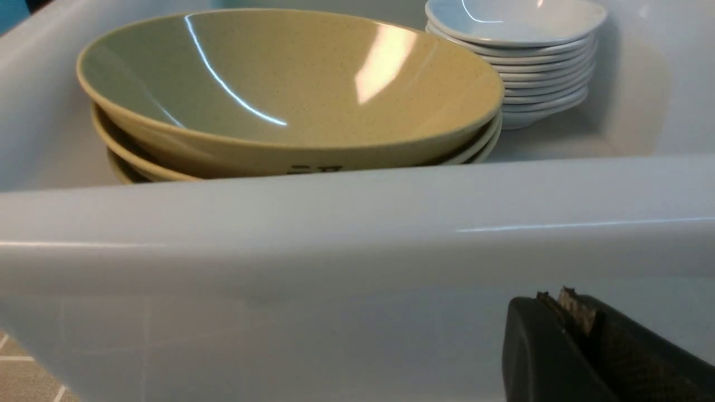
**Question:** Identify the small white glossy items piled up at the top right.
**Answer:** They are a stack of small white dishes.

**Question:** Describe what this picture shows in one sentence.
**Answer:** Stacked tan bowls and a pile of small white dishes sit in a white, glossy basin-like container, with part of a dark gripper visible at the lower right.

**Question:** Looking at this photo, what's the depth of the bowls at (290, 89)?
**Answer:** 14.4 in

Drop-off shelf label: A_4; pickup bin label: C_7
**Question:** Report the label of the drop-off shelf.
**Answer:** The drop-off shelf label is A_4.

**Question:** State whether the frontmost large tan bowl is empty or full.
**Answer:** Empty

